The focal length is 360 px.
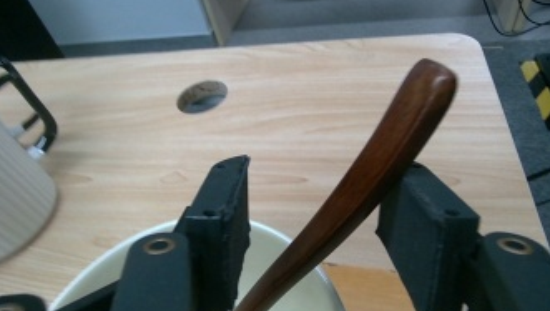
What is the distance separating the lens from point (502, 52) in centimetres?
123.8

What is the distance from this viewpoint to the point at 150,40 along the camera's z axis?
5.482 ft

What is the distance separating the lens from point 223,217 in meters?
0.073

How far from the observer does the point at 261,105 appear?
31.6 centimetres

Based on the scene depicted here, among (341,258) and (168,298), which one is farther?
(341,258)

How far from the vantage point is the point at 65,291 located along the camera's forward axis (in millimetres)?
141

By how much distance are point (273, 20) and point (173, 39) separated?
0.460 metres

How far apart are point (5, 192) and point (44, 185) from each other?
33 mm

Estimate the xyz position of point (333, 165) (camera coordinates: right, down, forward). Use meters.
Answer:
(0.041, 0.007, 0.254)

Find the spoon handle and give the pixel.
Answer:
[366,178]

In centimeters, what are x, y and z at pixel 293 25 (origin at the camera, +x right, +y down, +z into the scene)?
(8.3, -57.8, 161.5)

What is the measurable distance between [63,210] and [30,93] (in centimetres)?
9.3

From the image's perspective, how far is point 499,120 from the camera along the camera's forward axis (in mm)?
252

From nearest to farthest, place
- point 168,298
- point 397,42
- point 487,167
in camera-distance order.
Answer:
point 168,298, point 487,167, point 397,42

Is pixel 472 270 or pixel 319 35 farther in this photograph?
pixel 319 35

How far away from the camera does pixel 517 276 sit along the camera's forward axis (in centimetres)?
5.7

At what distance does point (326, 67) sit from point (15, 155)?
254mm

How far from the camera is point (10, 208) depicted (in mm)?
240
